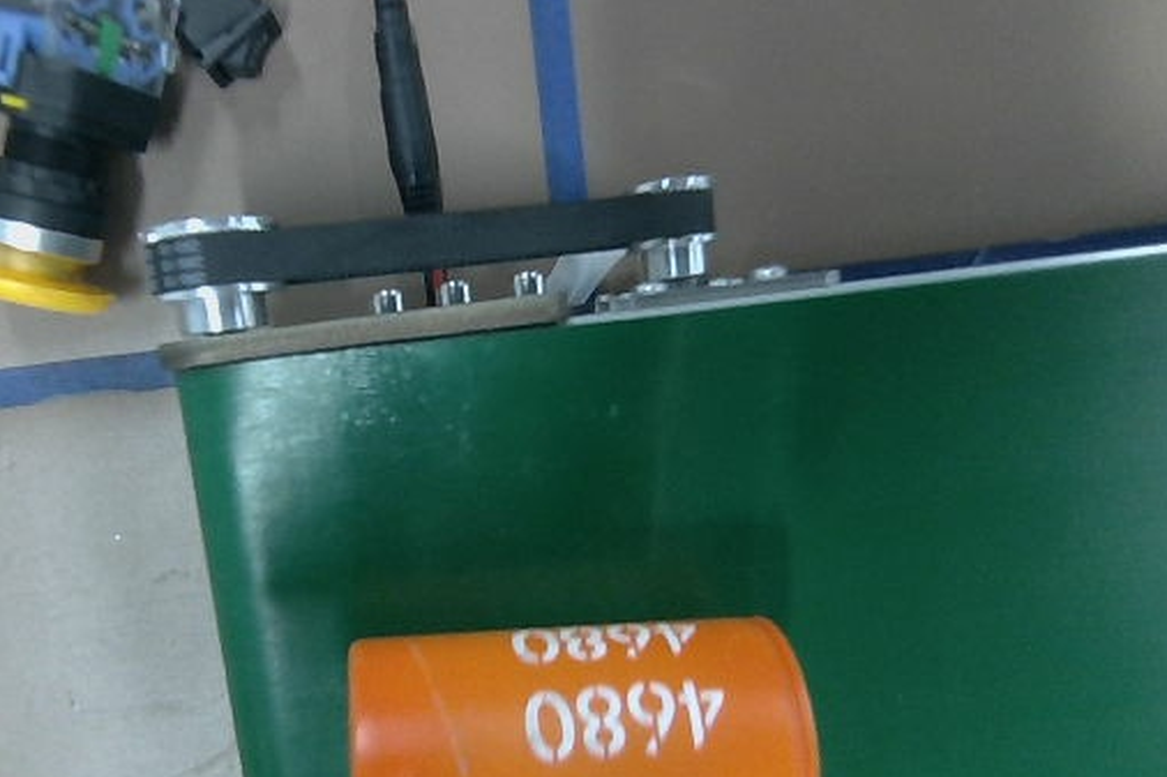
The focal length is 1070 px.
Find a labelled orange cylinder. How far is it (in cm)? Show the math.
Pixel: (633, 745)
Endpoints: (350, 766), (815, 738)
Size in the image = sqrt((815 - 350)**2 + (766 - 738)**2) = 466 px
Real size ~ 8.0 cm
Depth = focal length * real size / size in the image = 1070 * 8.0 / 466 = 18.4 cm
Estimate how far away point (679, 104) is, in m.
0.274
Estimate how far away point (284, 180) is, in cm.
27.3
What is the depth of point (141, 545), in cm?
28.7
